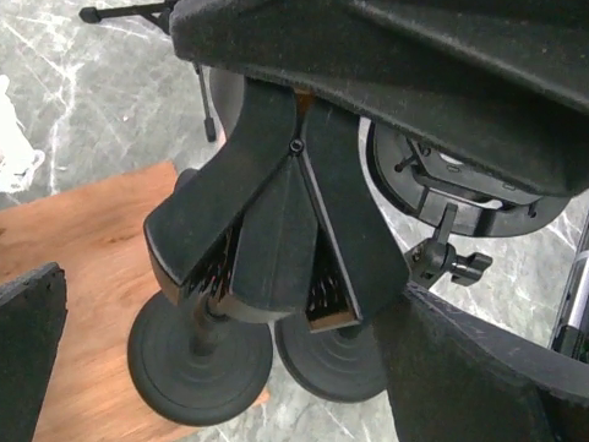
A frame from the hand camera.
Input: Along the viewing direction, how far away is point (409,374) (millimetres)?
Output: Depth: 120 millimetres.
Input: Need to know the nearer one: point (513,425) or point (354,331).
Output: The nearer one is point (513,425).
Input: From the camera's point of view, is point (50,123) more than 910 millimetres away?
Output: Nope.
Input: From the camera's point of view, is point (96,350) more than 260 millimetres away?
Output: Yep.
Input: If I'm looking through this camera, how far away is point (157,252) (millimetres)?
Output: Point (157,252) sits about 93 millimetres away.
Input: Is point (437,310) nearer than 70 millimetres to the camera or not?
Output: Nope.
Input: If you stretched a string from point (157,252) straight to point (437,310), how long would it be (millimetres)?
Output: That's roughly 59 millimetres.
